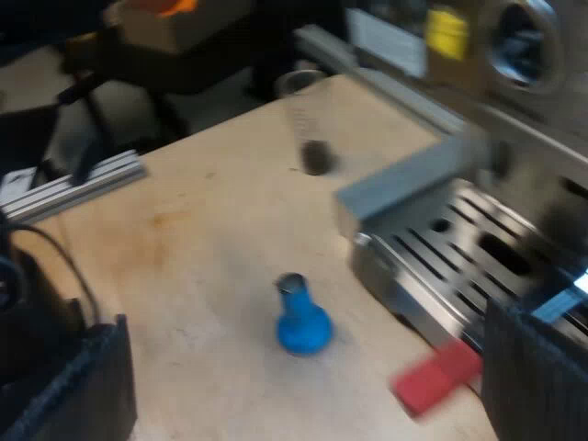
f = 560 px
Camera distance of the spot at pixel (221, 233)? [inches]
24.5 in
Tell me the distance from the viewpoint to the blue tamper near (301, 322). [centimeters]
47.1 cm
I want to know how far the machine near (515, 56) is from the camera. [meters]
0.264 m
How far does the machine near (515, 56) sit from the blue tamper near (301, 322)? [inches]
11.0 in
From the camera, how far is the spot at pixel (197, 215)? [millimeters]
652 mm
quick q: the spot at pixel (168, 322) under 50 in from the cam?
yes
